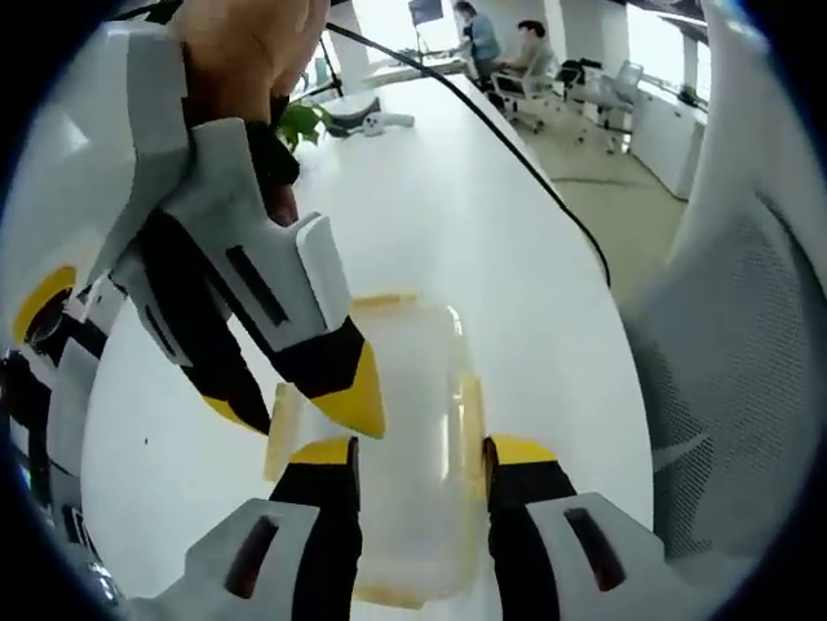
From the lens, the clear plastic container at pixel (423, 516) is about 6.0 in away.
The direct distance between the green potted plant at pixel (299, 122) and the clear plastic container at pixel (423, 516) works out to 25.2 in.
